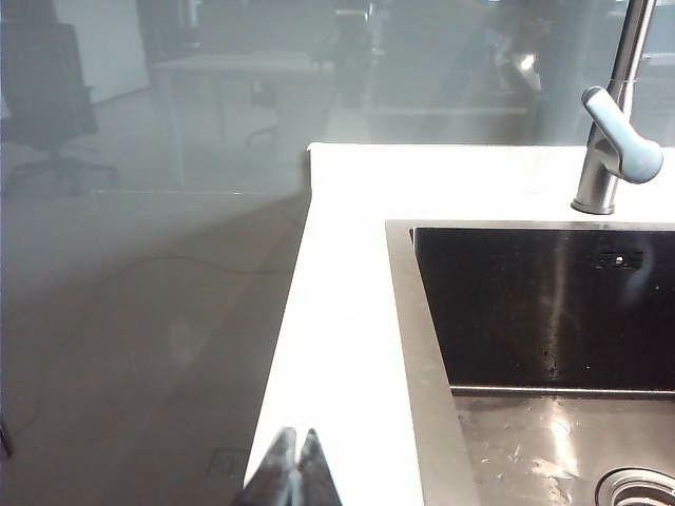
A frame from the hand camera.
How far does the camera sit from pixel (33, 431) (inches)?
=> 30.4
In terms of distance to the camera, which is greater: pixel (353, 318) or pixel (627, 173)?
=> pixel (627, 173)
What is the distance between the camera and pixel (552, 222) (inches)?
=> 19.7
